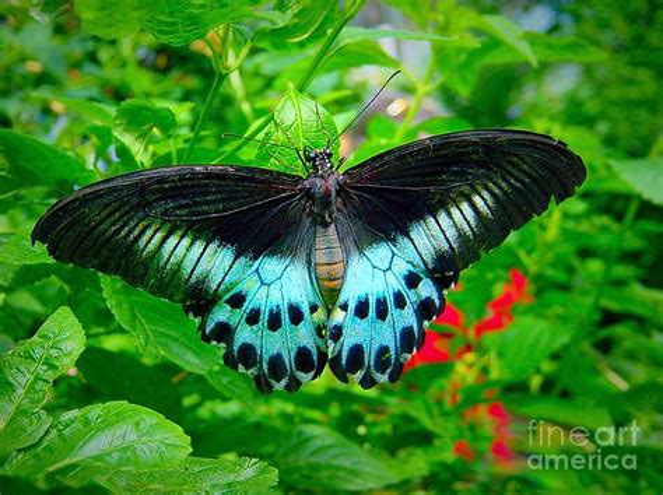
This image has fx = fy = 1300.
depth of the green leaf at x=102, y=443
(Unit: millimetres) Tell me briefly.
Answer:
Roughly 334 millimetres from the viewpoint.
